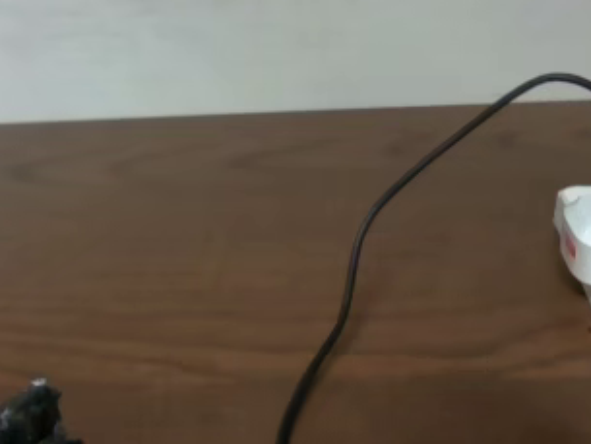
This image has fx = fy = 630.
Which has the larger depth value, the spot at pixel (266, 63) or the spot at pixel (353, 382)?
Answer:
It would be the spot at pixel (266, 63).
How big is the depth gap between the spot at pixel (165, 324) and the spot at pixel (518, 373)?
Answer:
Approximately 68 mm.
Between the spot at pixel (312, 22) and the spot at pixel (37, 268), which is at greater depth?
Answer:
Probably the spot at pixel (312, 22).
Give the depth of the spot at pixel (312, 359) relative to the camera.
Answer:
The depth is 342 mm.
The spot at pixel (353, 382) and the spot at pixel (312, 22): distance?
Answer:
Looks like 371 mm.
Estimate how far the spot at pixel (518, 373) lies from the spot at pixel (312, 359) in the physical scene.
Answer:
I get 108 mm.
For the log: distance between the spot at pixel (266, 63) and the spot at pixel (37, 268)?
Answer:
Straight line: 285 mm.
